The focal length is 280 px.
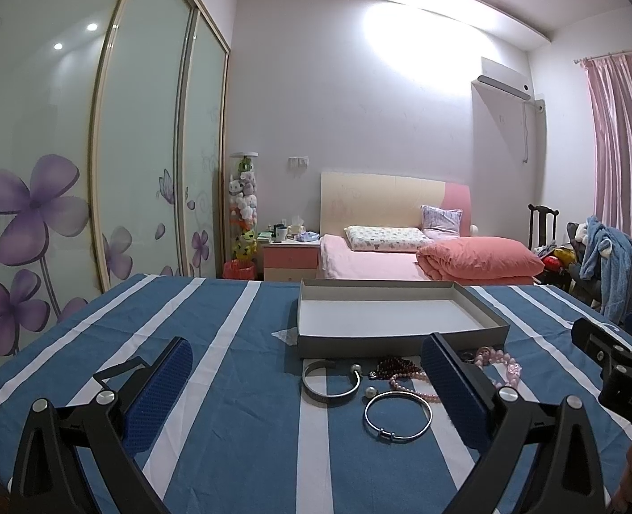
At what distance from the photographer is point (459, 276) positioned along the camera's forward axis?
4.237 feet

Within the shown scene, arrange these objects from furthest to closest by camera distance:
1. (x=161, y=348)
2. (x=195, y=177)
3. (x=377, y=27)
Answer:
(x=377, y=27) > (x=195, y=177) > (x=161, y=348)

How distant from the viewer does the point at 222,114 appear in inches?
83.99

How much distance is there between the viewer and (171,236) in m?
1.489

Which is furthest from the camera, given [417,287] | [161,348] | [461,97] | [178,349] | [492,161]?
[492,161]

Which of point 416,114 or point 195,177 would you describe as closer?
point 195,177

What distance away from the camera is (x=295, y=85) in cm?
214.5

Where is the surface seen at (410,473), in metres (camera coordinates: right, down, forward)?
(0.082, 0.182, 0.169)

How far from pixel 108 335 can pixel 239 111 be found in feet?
7.788

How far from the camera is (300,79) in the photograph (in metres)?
2.131

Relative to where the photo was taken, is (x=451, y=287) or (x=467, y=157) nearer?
(x=451, y=287)

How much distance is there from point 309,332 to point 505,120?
10.686 ft

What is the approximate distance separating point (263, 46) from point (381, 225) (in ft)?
6.763

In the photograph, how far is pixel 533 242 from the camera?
7.219 feet

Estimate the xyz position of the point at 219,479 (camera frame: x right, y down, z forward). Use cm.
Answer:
(-7.6, 18.0, 15.7)

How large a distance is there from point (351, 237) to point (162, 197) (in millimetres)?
1382

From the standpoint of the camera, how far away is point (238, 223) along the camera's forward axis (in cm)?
225.2

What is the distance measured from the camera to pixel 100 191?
0.798 m

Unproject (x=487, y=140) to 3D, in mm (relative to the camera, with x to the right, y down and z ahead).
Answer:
(1819, -1227, 2310)

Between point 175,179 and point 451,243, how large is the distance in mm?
1675

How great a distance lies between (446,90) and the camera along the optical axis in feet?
7.129

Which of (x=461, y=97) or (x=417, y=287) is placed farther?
(x=461, y=97)

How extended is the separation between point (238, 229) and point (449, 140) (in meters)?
2.163
